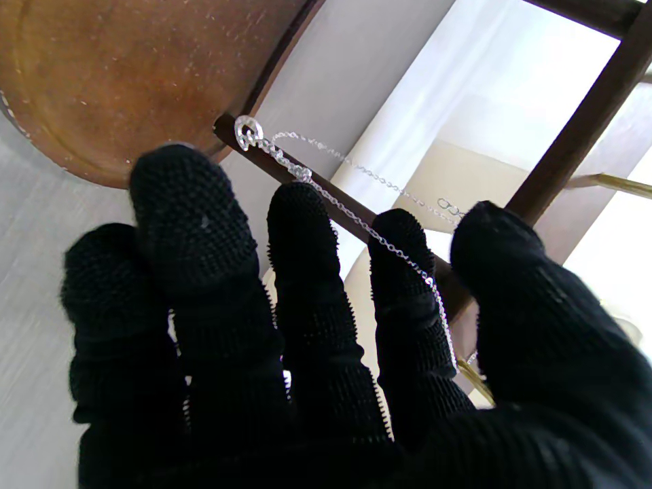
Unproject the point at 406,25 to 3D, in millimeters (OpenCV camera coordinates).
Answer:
(72, -197, 333)

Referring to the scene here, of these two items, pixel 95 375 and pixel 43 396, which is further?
pixel 43 396

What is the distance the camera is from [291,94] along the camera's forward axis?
10.09 inches

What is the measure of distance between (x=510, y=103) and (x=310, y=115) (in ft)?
0.659

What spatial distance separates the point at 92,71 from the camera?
0.133 m

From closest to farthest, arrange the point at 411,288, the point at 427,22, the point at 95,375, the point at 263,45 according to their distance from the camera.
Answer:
the point at 95,375 < the point at 411,288 < the point at 263,45 < the point at 427,22

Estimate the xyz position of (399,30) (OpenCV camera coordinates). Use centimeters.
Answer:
(6.5, -19.1, 33.1)

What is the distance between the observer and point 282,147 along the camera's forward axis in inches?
11.38

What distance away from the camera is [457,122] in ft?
1.206

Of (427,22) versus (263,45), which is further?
(427,22)

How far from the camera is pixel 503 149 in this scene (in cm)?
35.0

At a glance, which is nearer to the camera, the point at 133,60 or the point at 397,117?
the point at 133,60

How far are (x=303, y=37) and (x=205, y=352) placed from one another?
22.4 cm

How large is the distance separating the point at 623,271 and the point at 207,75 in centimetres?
33.4

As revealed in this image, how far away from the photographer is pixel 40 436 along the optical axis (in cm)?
26.1

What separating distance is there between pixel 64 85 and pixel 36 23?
2.1cm

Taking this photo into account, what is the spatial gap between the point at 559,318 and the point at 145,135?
0.568ft

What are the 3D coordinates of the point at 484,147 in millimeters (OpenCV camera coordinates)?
(149, -92, 355)

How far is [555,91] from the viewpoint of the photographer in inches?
13.67

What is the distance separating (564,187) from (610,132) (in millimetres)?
26

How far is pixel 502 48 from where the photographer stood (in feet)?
1.208

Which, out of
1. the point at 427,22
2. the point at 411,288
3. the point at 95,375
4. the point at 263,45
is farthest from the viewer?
the point at 427,22

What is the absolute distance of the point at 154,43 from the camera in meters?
0.146
